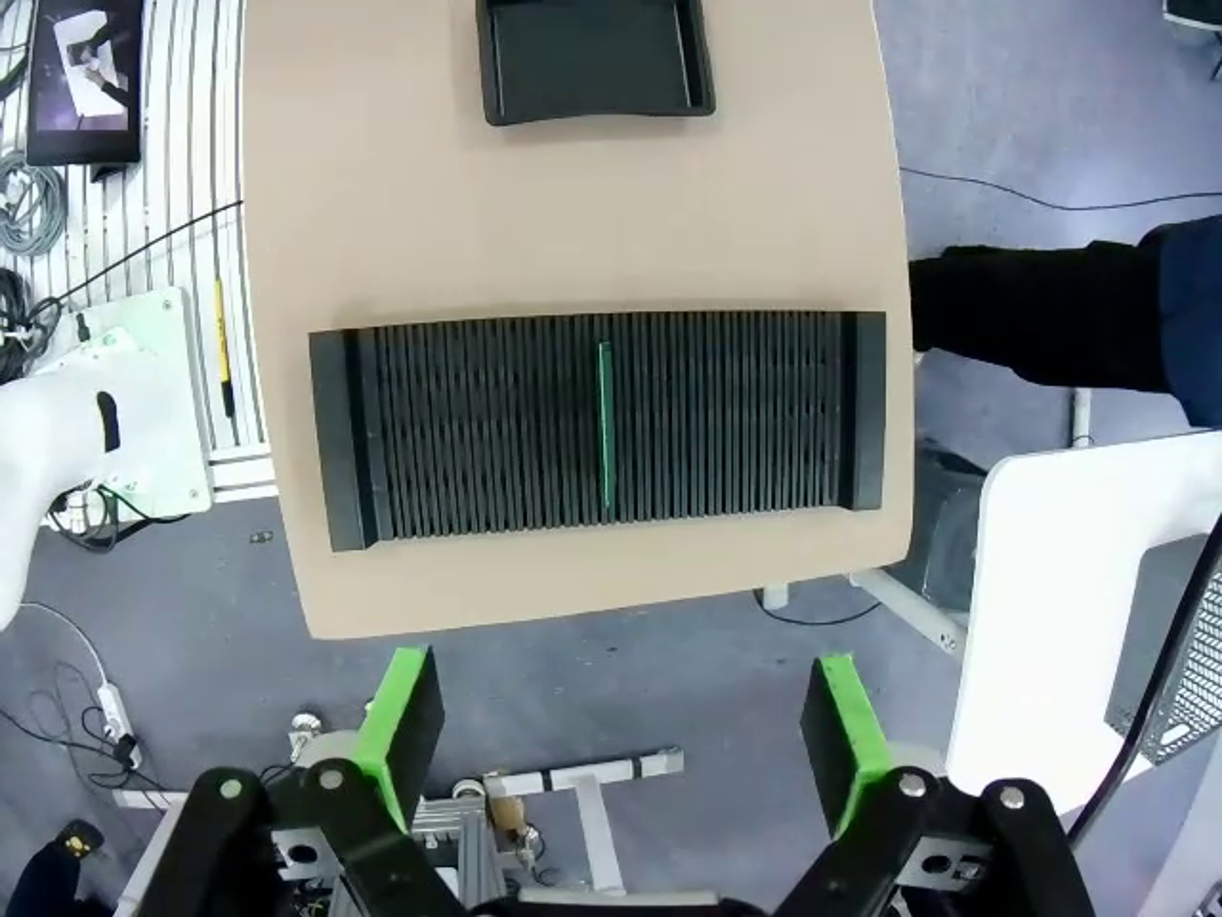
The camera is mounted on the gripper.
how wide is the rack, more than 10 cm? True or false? True.
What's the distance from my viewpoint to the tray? About 51.3 cm.
